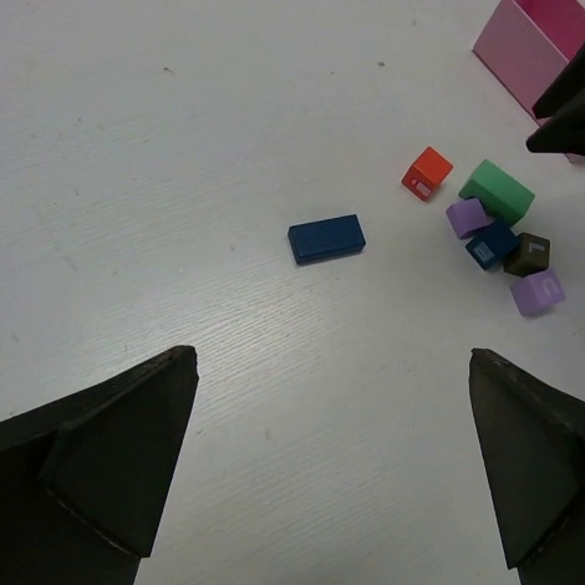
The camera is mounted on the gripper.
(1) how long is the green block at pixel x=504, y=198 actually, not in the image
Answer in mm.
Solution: 60 mm
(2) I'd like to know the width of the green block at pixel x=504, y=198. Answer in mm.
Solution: 37 mm
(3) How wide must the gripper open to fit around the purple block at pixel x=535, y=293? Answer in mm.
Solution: 40 mm
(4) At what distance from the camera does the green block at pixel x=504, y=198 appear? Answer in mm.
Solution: 443 mm
